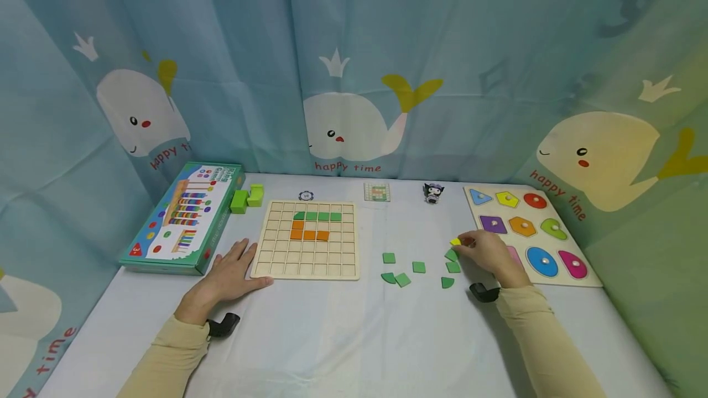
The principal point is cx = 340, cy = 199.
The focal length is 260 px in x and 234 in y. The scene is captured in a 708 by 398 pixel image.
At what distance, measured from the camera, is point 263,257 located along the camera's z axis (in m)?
0.56

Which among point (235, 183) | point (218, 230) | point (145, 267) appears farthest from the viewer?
point (235, 183)

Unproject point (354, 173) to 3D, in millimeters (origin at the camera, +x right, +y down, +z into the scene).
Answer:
(40, -79, 729)

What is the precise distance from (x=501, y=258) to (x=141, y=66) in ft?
2.92

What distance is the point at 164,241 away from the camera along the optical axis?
1.727 ft

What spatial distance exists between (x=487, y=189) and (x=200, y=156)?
0.80 metres

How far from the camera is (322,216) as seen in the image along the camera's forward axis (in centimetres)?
64.3

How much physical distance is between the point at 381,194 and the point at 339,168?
0.14 metres

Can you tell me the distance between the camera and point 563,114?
23.21 inches

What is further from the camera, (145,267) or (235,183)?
(235,183)

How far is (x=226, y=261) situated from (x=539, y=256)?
0.68m

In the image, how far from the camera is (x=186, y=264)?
49.6 cm

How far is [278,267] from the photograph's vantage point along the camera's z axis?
55.0 centimetres

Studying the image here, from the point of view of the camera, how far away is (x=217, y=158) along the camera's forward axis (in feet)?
2.31

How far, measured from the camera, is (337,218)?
641mm

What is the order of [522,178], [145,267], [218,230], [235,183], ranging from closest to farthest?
[145,267]
[218,230]
[235,183]
[522,178]

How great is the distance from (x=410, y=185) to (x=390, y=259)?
0.863ft

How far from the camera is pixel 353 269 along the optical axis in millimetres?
556

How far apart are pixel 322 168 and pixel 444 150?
317 mm

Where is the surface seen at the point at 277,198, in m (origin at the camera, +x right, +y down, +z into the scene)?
(-0.164, -0.001, 0.676)

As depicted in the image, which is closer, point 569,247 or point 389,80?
point 389,80

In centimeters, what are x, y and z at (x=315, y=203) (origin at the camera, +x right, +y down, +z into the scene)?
(-6.4, 1.5, 67.2)

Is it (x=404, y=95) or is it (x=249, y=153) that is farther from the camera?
(x=249, y=153)
